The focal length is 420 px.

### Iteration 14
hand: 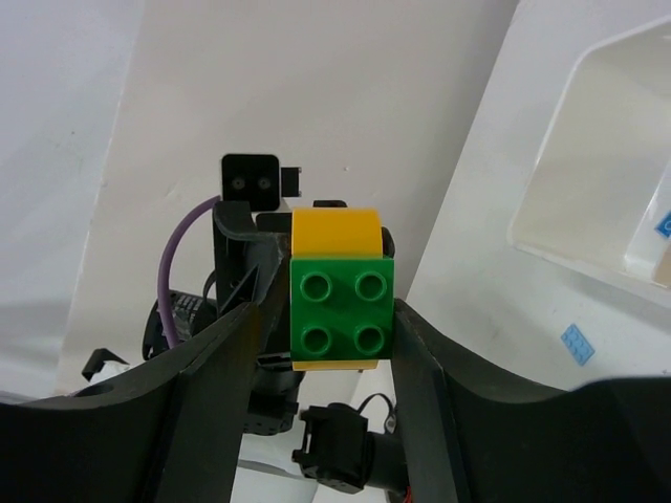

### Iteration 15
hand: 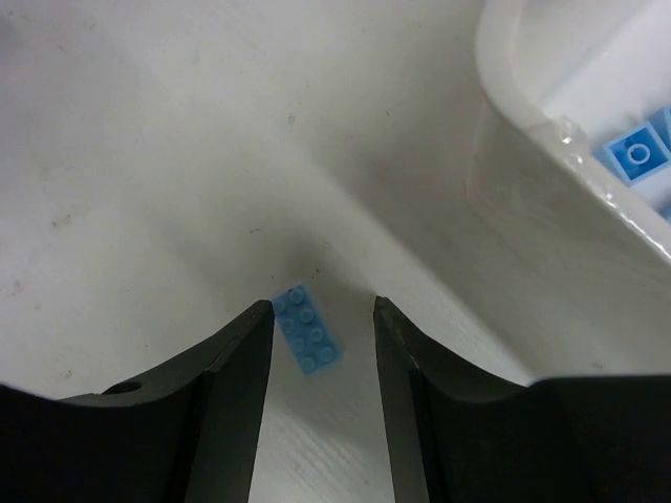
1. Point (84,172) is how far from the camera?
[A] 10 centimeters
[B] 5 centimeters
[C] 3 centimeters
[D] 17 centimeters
[D] 17 centimeters
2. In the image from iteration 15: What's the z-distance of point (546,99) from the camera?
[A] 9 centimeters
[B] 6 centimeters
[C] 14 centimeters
[C] 14 centimeters
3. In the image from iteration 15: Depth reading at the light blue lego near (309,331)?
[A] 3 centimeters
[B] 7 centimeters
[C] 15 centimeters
[C] 15 centimeters
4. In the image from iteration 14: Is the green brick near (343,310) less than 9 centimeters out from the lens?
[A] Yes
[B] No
[B] No
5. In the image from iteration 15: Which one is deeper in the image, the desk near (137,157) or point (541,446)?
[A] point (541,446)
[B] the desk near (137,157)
[B] the desk near (137,157)
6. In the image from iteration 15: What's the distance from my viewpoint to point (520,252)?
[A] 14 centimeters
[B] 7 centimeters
[A] 14 centimeters
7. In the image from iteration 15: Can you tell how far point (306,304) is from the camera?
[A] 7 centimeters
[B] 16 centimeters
[B] 16 centimeters
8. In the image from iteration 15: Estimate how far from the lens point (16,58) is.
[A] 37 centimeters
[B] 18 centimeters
[B] 18 centimeters
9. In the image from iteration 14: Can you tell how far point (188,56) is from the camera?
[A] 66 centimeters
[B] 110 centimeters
[A] 66 centimeters
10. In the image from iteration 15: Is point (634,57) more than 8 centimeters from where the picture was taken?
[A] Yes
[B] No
[A] Yes
